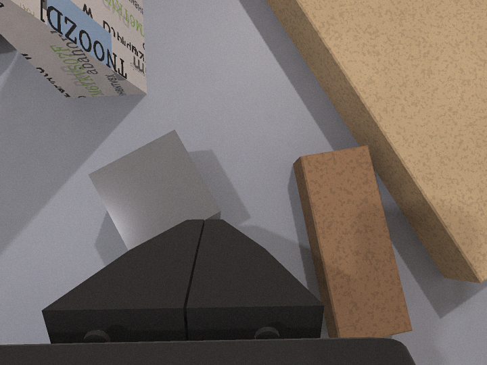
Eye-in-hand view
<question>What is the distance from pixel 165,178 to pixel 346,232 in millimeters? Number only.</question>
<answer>83</answer>
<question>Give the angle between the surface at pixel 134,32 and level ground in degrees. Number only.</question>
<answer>70</answer>
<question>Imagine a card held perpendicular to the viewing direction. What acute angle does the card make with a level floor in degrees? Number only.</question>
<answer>10</answer>
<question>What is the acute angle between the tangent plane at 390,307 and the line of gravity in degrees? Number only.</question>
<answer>90</answer>
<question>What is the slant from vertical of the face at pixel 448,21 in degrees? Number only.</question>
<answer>90</answer>
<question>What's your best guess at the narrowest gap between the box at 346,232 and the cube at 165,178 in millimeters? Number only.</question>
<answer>41</answer>
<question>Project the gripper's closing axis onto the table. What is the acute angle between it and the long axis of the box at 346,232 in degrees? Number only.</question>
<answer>80</answer>
